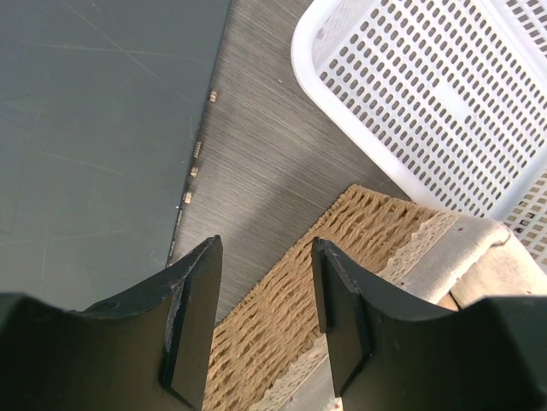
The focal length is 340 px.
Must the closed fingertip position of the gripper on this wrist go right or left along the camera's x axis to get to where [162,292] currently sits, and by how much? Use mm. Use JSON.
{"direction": "left", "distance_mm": 25}

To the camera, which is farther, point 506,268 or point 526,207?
point 526,207

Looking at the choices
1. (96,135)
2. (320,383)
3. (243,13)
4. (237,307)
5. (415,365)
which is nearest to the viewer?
(415,365)

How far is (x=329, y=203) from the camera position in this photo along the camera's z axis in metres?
0.352

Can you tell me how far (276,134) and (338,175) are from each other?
7.8 centimetres

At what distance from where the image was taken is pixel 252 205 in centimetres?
33.5

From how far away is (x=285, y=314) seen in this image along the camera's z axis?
0.275 metres

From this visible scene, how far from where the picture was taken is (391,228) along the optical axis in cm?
25.0

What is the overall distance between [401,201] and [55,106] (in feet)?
0.896

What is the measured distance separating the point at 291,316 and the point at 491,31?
359 mm

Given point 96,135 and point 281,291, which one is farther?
point 281,291

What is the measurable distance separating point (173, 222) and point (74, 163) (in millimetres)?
87

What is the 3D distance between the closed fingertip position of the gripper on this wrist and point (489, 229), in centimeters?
12.4

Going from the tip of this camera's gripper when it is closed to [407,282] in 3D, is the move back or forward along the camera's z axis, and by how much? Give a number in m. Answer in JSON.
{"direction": "forward", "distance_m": 0.046}

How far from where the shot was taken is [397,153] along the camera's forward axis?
1.168ft

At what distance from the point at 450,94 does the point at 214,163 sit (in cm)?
26.0

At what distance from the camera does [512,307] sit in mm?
34

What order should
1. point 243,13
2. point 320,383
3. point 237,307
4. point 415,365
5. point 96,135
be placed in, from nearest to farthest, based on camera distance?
point 415,365 → point 320,383 → point 96,135 → point 243,13 → point 237,307

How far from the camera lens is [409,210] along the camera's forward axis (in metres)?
0.249

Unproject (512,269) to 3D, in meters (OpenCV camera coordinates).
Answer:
(0.139, 0.038, 0.194)

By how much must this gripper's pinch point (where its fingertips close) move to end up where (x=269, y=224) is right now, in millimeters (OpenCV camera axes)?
(-2, 2, 193)

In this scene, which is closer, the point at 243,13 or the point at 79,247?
the point at 79,247

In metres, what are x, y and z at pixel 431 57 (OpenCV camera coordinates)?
(0.162, -0.152, 0.343)

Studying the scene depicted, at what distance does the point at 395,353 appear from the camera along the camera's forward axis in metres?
0.056

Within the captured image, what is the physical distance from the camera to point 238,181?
0.328m

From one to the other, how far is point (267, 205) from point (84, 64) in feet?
0.637

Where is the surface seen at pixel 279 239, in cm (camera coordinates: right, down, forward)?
(0.5, 3.5, 34.8)
